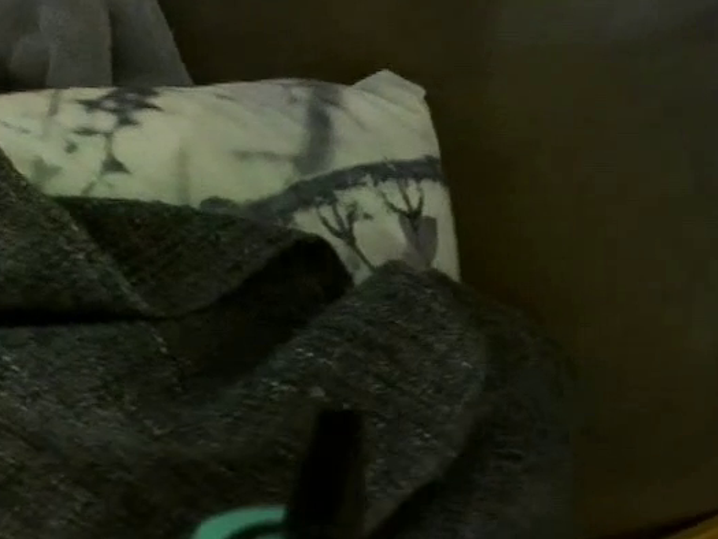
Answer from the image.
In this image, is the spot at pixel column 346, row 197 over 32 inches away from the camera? No.
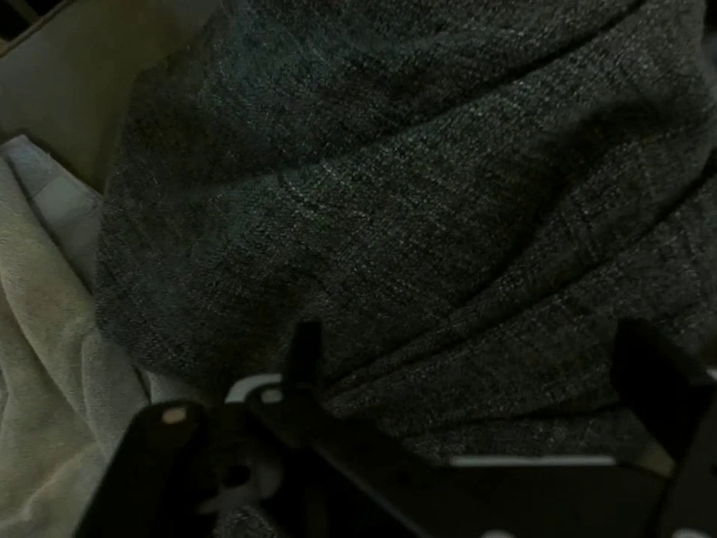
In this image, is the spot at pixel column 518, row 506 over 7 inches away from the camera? No.
